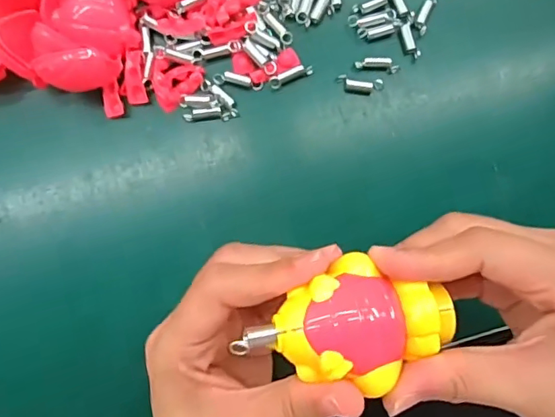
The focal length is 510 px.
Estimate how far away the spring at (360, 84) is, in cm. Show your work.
Endpoints: (337, 79), (383, 84)
Physical span: about 2.7 cm
Span in the image = sqrt((383 - 337)^2 + (84 - 79)^2) = 46 px
Distance from the camera = focal length * physical span / span in the image = 510 * 2.7 / 46 = 29.9 cm
